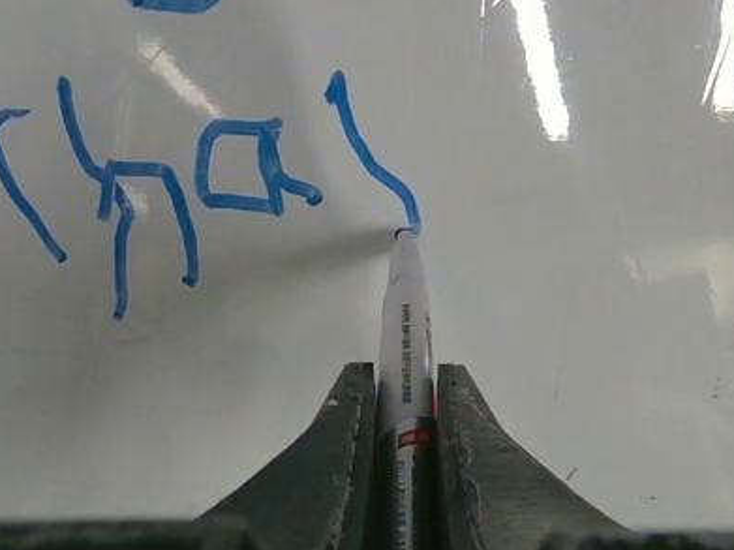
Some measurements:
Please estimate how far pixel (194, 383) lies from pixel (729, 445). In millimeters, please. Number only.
157
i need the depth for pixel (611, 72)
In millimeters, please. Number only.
193
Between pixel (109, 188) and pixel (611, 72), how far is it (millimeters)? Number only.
124
